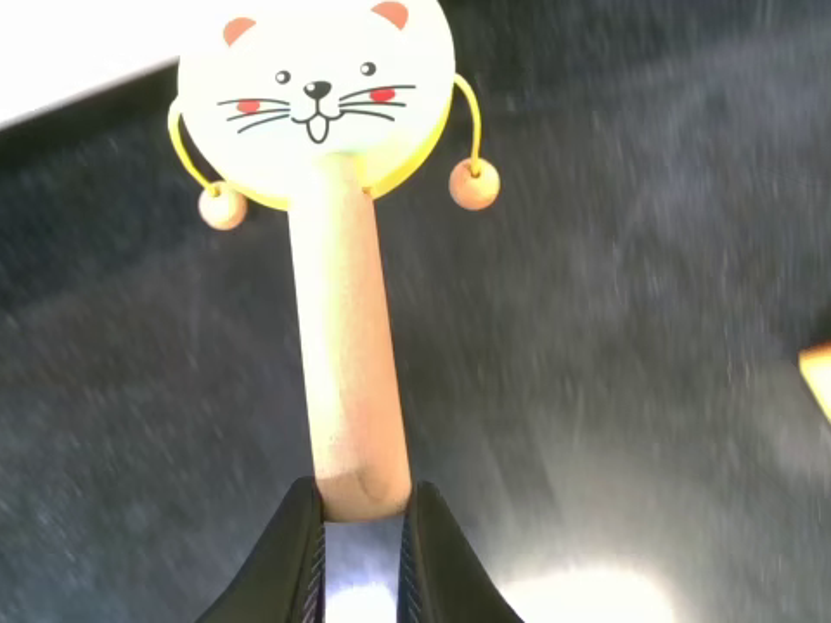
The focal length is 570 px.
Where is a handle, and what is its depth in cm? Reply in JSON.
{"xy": [357, 433], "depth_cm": 8.1}
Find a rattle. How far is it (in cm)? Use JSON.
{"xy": [319, 78], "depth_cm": 8.7}
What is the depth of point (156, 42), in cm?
20.6
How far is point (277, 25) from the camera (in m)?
0.088
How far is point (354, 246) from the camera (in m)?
0.084
